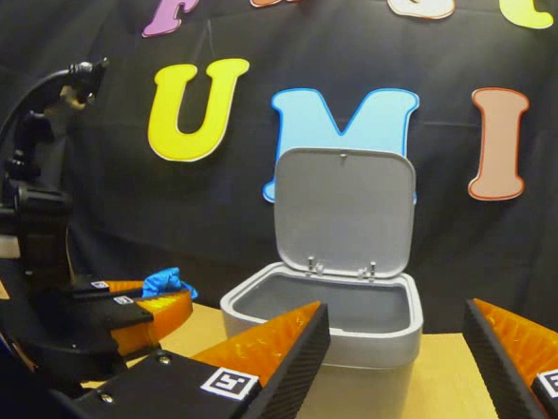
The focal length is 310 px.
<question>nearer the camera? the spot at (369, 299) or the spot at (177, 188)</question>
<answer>spot at (369, 299)</answer>
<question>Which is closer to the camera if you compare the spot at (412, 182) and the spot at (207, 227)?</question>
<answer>spot at (412, 182)</answer>
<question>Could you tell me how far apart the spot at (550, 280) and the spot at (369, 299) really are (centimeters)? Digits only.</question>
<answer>51.8</answer>
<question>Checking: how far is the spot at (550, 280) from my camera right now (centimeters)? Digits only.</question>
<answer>50.0</answer>
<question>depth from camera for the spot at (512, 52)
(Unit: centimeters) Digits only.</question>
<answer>48.2</answer>
